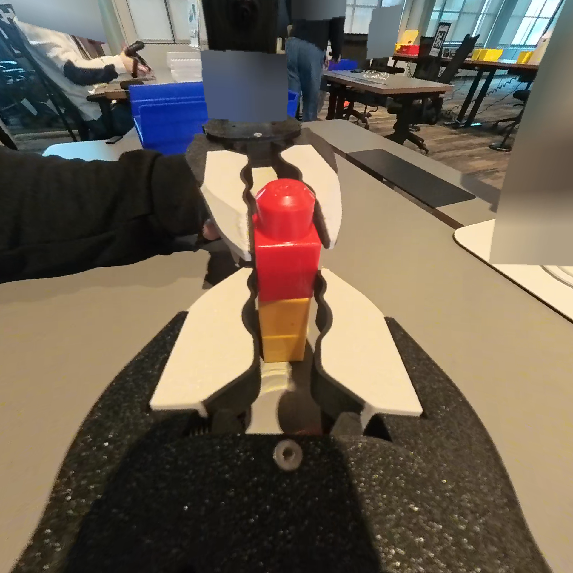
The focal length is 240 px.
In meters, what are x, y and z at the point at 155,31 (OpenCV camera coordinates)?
(-2.574, -5.016, 4.728)

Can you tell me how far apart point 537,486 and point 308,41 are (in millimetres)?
2545

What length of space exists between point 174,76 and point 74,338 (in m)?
1.96

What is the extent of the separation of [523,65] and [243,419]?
453.7 centimetres

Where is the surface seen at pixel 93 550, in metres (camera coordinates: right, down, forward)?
(-0.030, 0.041, 0.037)

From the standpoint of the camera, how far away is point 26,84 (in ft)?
9.94

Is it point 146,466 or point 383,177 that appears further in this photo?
point 383,177

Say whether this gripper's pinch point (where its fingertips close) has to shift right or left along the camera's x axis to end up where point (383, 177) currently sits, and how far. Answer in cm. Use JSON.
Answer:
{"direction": "right", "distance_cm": 18.1}

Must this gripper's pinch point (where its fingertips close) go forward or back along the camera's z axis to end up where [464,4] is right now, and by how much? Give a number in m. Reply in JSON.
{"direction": "forward", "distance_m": 4.757}

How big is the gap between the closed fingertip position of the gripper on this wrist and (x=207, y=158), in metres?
0.09

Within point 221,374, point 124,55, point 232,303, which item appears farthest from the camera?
point 124,55

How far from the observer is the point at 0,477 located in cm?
14.0

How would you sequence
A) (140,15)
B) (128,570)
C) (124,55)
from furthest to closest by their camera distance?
1. (140,15)
2. (124,55)
3. (128,570)

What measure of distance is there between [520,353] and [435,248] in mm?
143

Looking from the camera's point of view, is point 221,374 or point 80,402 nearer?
point 221,374

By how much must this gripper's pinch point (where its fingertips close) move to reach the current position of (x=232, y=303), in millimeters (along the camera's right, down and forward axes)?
(-21, 17, -47)

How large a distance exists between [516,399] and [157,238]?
1.177 feet

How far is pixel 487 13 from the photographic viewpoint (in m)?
4.79

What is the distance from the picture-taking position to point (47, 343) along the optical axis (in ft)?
0.66

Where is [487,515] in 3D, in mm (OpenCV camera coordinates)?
(37, 42, 44)

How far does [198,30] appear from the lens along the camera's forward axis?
1.57 m

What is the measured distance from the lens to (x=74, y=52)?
1.33 m

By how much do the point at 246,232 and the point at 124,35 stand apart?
7.03 metres

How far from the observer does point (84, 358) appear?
0.627 feet

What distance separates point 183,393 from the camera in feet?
0.21

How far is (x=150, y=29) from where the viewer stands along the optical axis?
4685mm

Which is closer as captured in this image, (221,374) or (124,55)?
(221,374)
